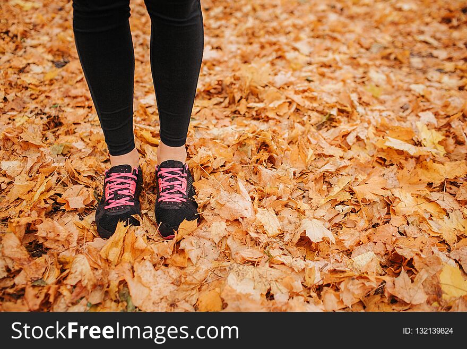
[request] What width must the gripper clear to close on the black sneaker at pixel <173, 197>?
[A] 3 inches
[B] 6 inches
[reply] A
[request] At what distance from the camera does the yellow leaf at pixel <114, 244> appear?
[A] 68 inches
[B] 142 inches
[C] 33 inches
[D] 16 inches
[reply] C
